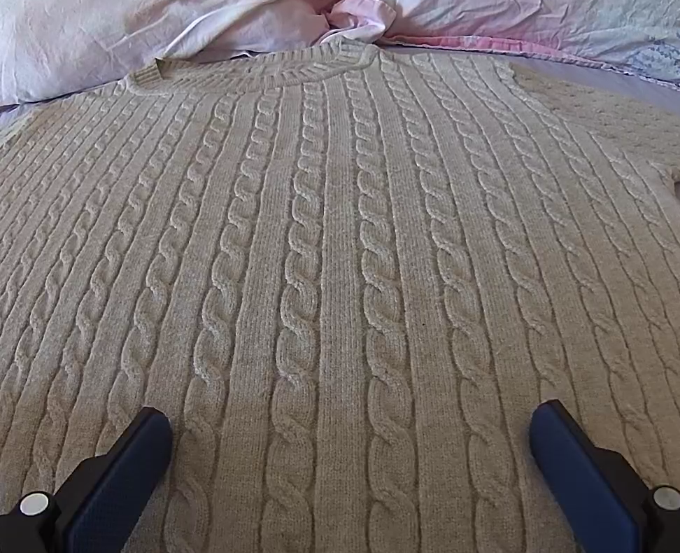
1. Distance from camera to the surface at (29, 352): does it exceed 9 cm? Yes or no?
Yes.
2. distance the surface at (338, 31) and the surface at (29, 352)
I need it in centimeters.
Between the surface at (338, 31) and the surface at (29, 352), the distance is 36.7 cm.
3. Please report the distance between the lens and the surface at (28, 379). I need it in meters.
The camera sees the surface at (28, 379) at a depth of 0.123 m.
